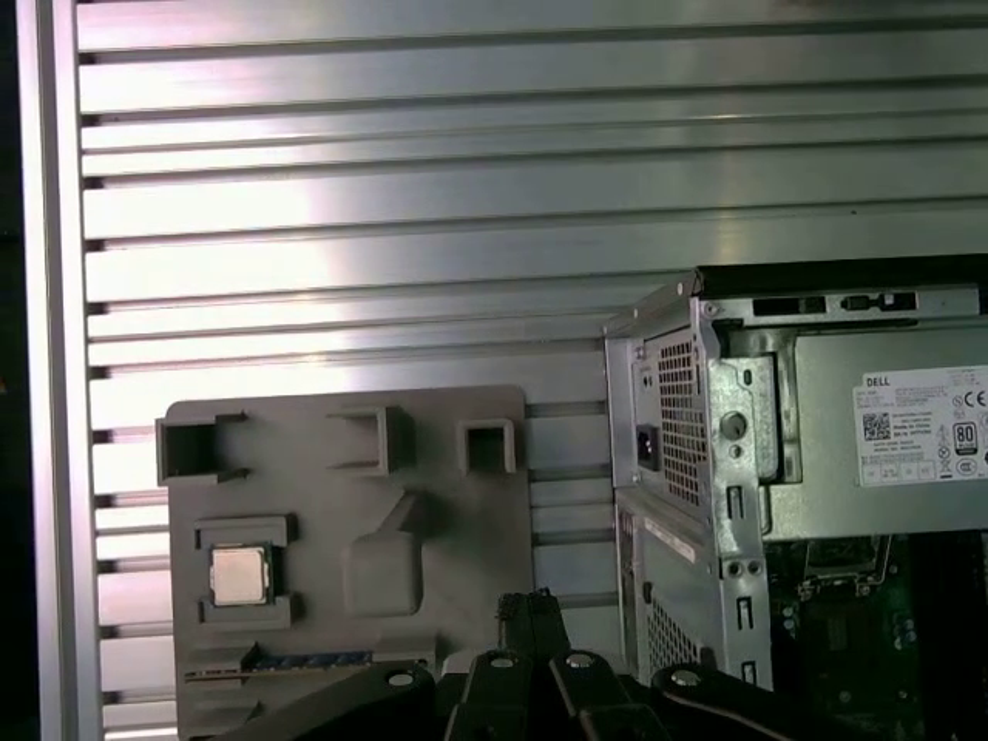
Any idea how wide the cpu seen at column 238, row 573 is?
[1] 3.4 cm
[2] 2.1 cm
[1] 3.4 cm

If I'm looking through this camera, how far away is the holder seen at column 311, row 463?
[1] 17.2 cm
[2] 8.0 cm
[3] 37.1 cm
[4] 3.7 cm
[3] 37.1 cm

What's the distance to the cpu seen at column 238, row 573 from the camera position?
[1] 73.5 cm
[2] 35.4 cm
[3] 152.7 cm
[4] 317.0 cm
[2] 35.4 cm

